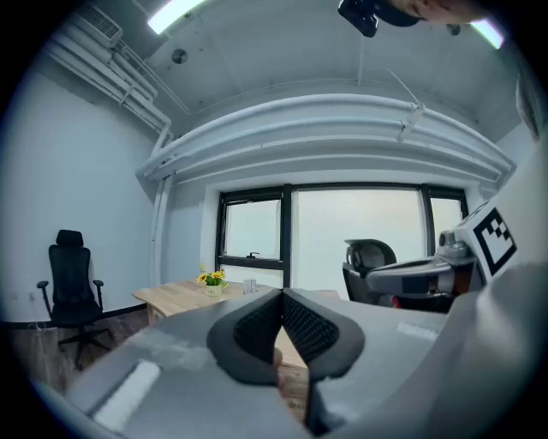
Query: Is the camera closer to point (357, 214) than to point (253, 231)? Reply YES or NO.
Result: YES
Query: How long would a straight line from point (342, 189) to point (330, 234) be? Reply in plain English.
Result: ~51 centimeters
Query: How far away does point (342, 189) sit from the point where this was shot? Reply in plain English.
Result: 128 centimeters.
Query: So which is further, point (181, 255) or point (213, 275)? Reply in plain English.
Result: Point (181, 255) is further away.
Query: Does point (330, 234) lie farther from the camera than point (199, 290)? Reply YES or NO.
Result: YES
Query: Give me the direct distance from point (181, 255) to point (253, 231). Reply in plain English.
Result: approx 98 centimeters
